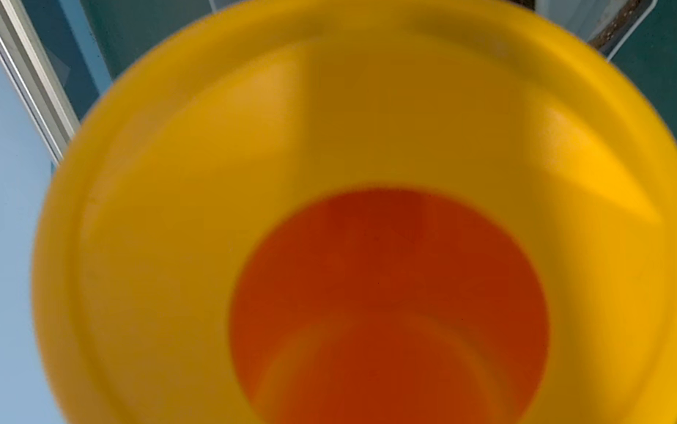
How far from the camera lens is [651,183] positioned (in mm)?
62

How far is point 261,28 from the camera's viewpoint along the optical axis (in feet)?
0.245

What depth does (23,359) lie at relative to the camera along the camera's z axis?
58.7 cm

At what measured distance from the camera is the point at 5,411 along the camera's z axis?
1.915ft
